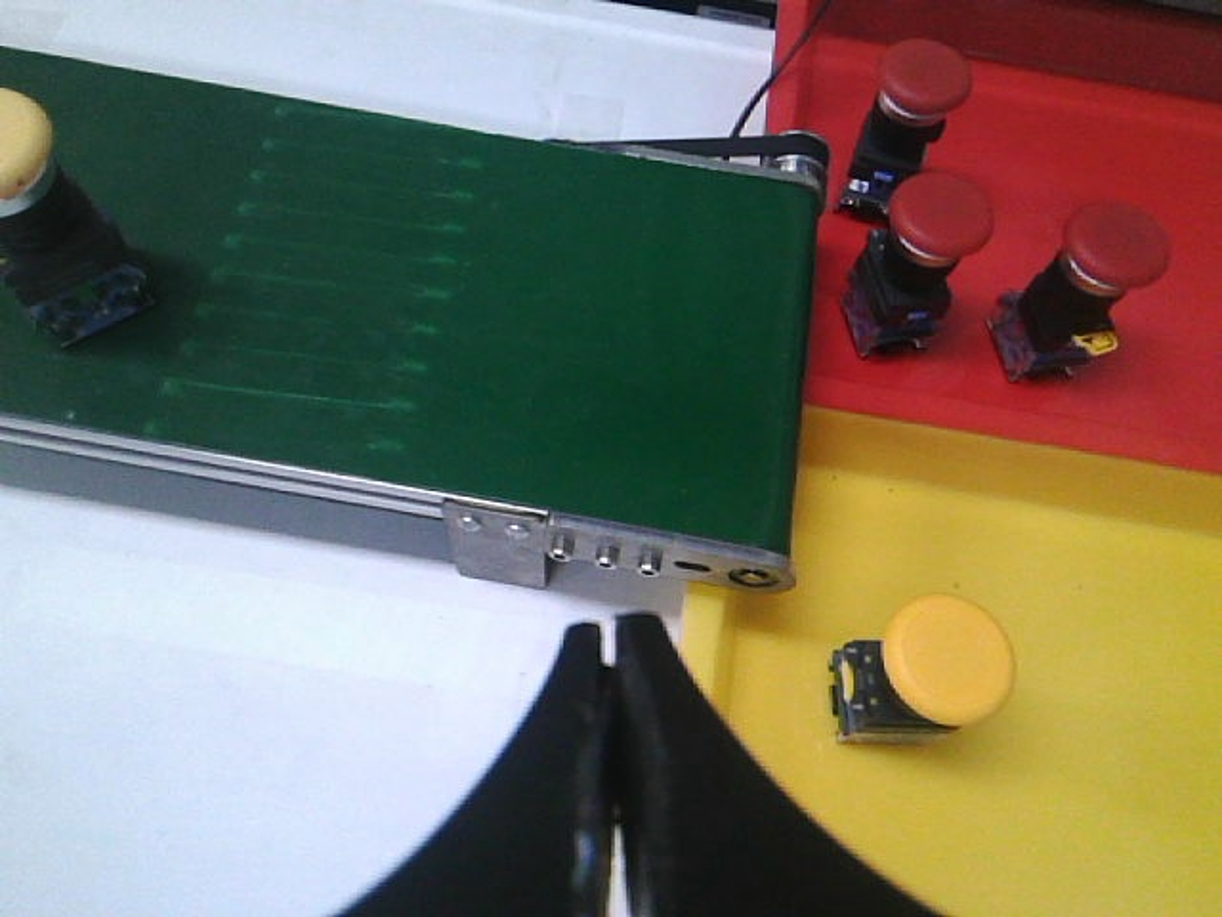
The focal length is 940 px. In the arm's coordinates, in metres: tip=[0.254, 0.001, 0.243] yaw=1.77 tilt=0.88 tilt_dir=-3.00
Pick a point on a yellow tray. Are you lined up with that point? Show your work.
Yellow tray: pixel (1108, 767)
Spot straight below the gripper: (579, 874)
Gap right in the picture: about 0.186 m
Gap up in the picture: about 0.034 m
Picture right, in the arm's axes = (cos(yaw), sin(yaw)) = (cos(1.77), sin(1.77)) = (-0.198, 0.980)
Picture up, in the arm's axes = (-sin(yaw), cos(yaw)) = (-0.980, -0.198)
Move = gap right * picture right + gap up * picture up = 0.186 * (-0.198, 0.980) + 0.034 * (-0.980, -0.198) = (-0.070, 0.176) m
New position = tip + move = (0.254, 0.001) + (-0.070, 0.176) = (0.184, 0.177) m
Distance to move = sqrt((-0.070)^2 + 0.176^2) = 0.189 m
Lined up (within 0.02 m)? 0.189 >= 0.02, so no
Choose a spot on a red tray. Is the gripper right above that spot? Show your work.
Red tray: pixel (1070, 411)
Spot straight below the gripper: (579, 874)
Gap right in the picture: about 0.205 m
Gap up in the picture: about 0.175 m
Picture right, in the arm's axes = (cos(yaw), sin(yaw)) = (cos(1.77), sin(1.77)) = (-0.198, 0.980)
Picture up, in the arm's axes = (-sin(yaw), cos(yaw)) = (-0.980, -0.198)
Move = gap right * picture right + gap up * picture up = 0.205 * (-0.198, 0.980) + 0.175 * (-0.980, -0.198) = (-0.212, 0.166) m
New position = tip + move = (0.254, 0.001) + (-0.212, 0.166) = (0.042, 0.167) m
Distance to move = sqrt((-0.212)^2 + 0.166^2) = 0.269 m
Lined up (within 0.02 m)? 0.269 >= 0.02, so no
